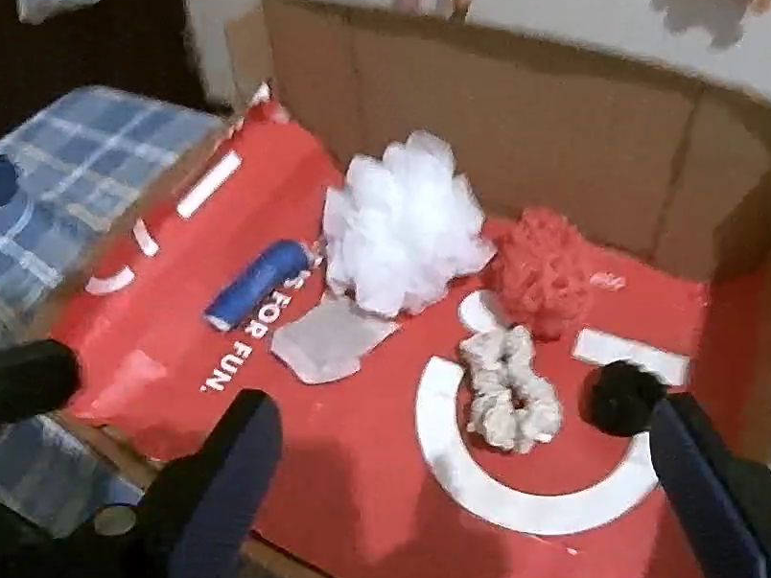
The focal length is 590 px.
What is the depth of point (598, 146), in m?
0.335
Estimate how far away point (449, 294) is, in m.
0.357
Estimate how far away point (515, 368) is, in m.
0.297
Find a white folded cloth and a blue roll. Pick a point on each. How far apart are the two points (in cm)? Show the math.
White folded cloth: pixel (328, 346), depth ~ 31.2 cm
Blue roll: pixel (257, 286), depth ~ 34.2 cm
Difference across the image ~ 5.9 cm
Depth difference = 34.2 - 31.2 = 3.0 cm
Distance = sqrt(difference across the image**2 + depth difference**2) = sqrt(5.9**2 + 3.0**2) = 6.6 cm
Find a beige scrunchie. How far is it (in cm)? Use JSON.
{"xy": [509, 392], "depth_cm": 29.4}
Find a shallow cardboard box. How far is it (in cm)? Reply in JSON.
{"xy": [545, 94], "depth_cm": 32.8}
